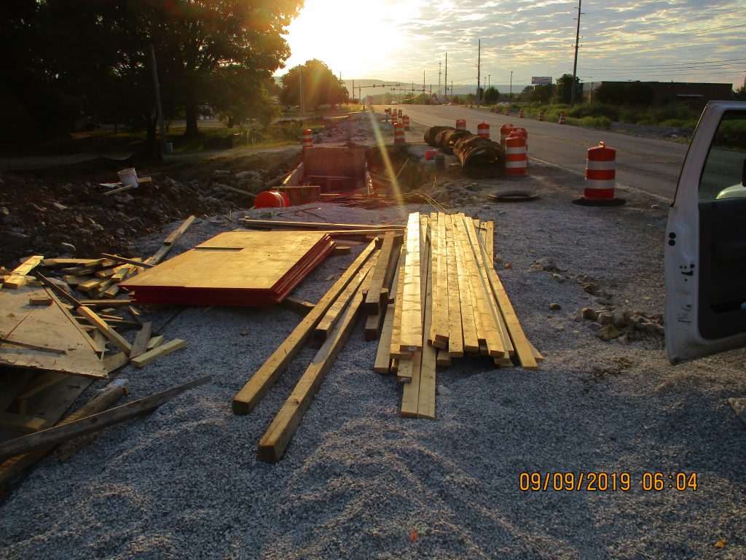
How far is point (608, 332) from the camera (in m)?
4.641
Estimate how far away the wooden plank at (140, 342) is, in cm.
497.1
